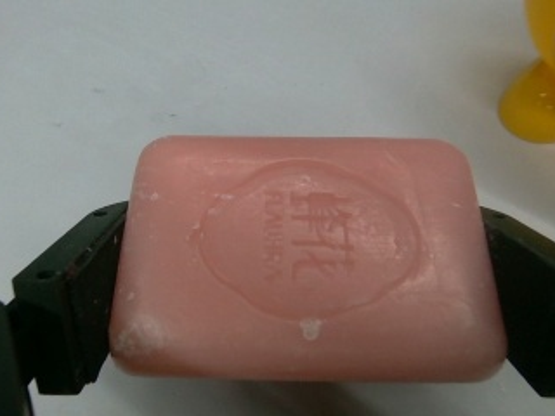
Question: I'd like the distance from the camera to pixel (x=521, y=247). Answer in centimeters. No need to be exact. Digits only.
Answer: 8

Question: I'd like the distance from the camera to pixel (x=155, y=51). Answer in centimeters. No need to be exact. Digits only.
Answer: 17

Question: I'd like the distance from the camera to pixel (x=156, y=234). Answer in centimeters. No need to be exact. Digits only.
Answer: 7

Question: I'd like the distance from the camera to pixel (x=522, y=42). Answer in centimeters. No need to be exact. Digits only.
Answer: 18

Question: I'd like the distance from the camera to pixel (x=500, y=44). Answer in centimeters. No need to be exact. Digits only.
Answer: 17

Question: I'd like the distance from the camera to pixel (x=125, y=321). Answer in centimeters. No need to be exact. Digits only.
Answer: 7

